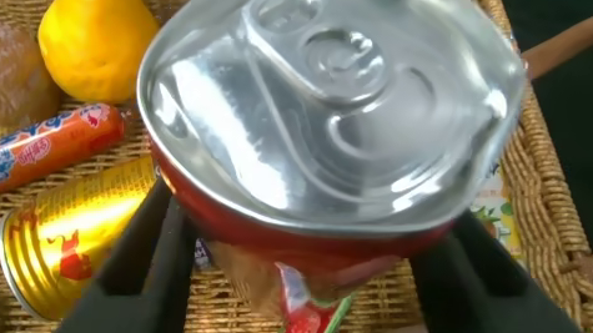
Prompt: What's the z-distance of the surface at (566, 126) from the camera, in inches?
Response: approximately 11.7 in

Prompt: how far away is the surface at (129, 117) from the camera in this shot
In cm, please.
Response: approximately 26.0 cm

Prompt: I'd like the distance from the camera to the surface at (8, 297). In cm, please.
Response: approximately 21.1 cm

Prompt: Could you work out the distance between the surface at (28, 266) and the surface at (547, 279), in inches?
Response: approximately 9.5 in

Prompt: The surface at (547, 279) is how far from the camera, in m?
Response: approximately 0.190 m

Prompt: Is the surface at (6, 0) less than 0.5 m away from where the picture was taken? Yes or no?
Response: yes

